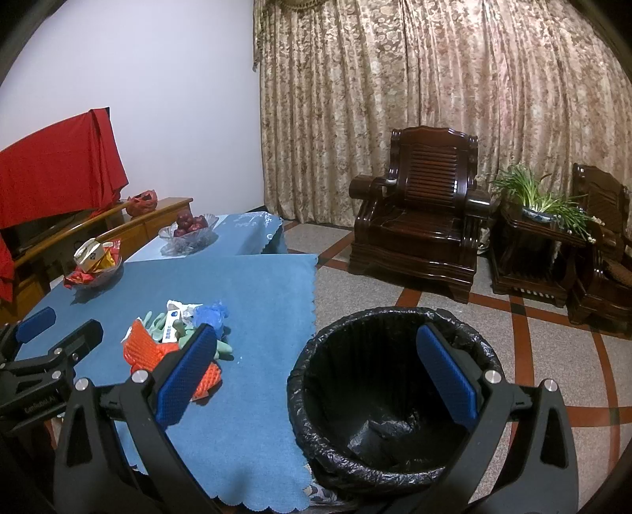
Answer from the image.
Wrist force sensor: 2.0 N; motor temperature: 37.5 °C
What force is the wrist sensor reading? The wrist force sensor is reading 2.0 N.
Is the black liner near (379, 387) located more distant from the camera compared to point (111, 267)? No.
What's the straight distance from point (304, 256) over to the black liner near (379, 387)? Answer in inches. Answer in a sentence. The direct distance between point (304, 256) and the black liner near (379, 387) works out to 16.9 inches.
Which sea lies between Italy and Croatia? The Adriatic Sea
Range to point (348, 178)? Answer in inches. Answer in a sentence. Measured from the camera, point (348, 178) is 88.8 inches away.
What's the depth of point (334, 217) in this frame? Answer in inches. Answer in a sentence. Judging by eye, point (334, 217) is 98.1 inches from the camera.
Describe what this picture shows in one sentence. A robot gripper with blue pads is in front of a black-lined bin and a blue-covered table with assorted items, in a room with dark wooden chairs, a potted plant and long patterned curtains.
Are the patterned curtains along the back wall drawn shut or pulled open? Drawn shut
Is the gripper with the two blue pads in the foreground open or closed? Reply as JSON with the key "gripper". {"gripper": "open"}
